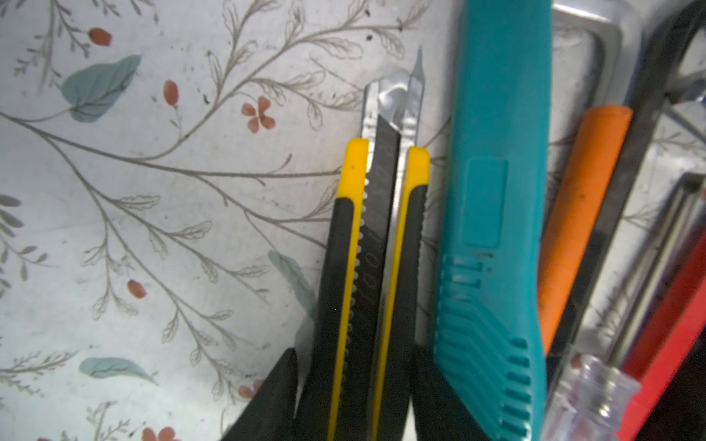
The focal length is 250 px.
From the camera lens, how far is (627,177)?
0.084 metres

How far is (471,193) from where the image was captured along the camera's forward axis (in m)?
0.077

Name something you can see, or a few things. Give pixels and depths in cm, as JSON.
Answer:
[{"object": "slim yellow-and-black plastic utility knife", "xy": [376, 248], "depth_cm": 8.4}]

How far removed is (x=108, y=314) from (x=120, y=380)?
26 millimetres

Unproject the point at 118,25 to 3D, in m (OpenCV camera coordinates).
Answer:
(-0.084, -0.066, 0.089)

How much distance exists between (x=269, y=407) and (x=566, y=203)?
11.0 cm

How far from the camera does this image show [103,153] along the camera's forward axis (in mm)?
93

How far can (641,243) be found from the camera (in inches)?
3.61

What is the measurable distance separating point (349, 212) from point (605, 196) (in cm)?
8.8

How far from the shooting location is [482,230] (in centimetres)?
7.5

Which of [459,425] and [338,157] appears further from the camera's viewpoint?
[338,157]

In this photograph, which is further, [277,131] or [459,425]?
[277,131]

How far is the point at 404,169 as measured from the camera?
0.083 meters

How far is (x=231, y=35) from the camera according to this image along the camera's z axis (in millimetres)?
88

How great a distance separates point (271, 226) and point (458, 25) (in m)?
0.094

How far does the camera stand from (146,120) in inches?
3.61

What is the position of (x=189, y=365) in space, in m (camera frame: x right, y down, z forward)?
(-0.066, 0.054, 0.100)
